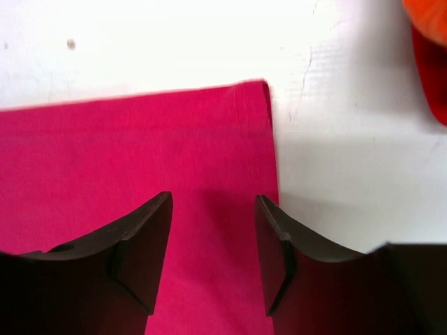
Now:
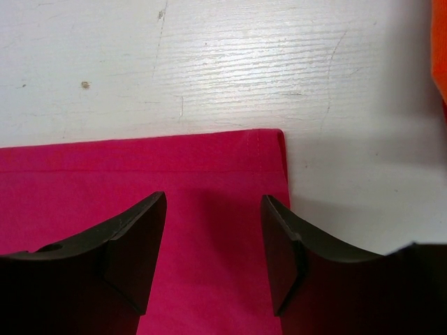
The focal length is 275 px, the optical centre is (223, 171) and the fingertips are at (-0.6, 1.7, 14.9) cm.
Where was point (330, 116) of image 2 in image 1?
[312, 71]
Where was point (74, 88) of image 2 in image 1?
[59, 47]
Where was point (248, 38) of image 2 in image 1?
out of view
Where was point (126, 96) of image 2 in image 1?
[113, 54]
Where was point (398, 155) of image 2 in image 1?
[376, 106]
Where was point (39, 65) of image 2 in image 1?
[22, 24]
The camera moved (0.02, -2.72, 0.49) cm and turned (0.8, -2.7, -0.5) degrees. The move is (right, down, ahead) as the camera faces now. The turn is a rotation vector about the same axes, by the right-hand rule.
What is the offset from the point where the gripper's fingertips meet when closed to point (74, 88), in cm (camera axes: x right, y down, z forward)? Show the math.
In image 1: (59, 47)
Lens distortion: small
Corrected for the turn = (59, 47) rotated by (-0.8, 2.7, 0.5) degrees = (78, 53)
Disparity in y = 53 - 88 = -35 px
Pixels from centre = 53 - 171 = -118 px
Depth = (focal length · move down - pixels from centre · move ahead) / disparity = (275 · (-2.72) - (-118) · 0.49) / (-35) = (-748 - (-57.82)) / (-35) = -690.18 / (-35) = 19.7 cm
Right of the camera ≈ -10.9 cm
Down from the camera ≈ -6.1 cm
Offset = (right, down, depth) - fingertips = (-10.9, -6.1, 19.7) - (-0.6, 1.7, 14.9) = (-10.3, -7.8, 4.8) cm
Between the fingers? no
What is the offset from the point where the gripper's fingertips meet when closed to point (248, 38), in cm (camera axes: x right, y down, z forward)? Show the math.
In image 1: out of view, so can't triangulate
Depth by eye ≈ 16.1 cm
Right of the camera = (x - centre x) · depth / focal length = (248 - 223) · 16.1 / 275 = 1.5 cm
Down from the camera = (y - centre y) · depth / focal length = (38 - 171) · 16.1 / 275 = -7.8 cm
Offset = (right, down, depth) - fingertips = (1.5, -7.8, 16.1) - (-0.6, 1.7, 14.9) = (2.1, -9.5, 1.2) cm
Between the fingers? no
